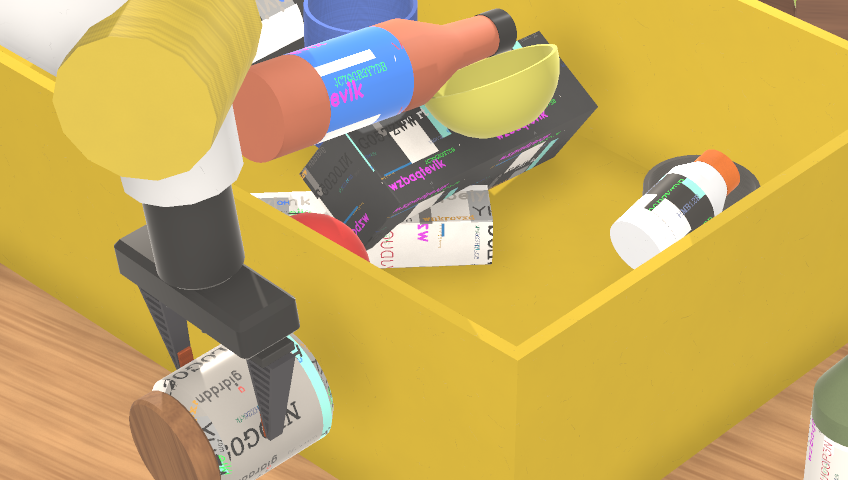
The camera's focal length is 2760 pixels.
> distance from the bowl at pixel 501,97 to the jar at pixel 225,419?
35 centimeters
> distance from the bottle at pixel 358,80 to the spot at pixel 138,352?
23 centimeters
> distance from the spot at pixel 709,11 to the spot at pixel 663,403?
32 centimeters
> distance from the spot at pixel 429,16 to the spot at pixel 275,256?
47 centimeters
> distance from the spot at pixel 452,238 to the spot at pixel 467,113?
10 centimeters
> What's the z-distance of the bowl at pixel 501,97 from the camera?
180 centimeters
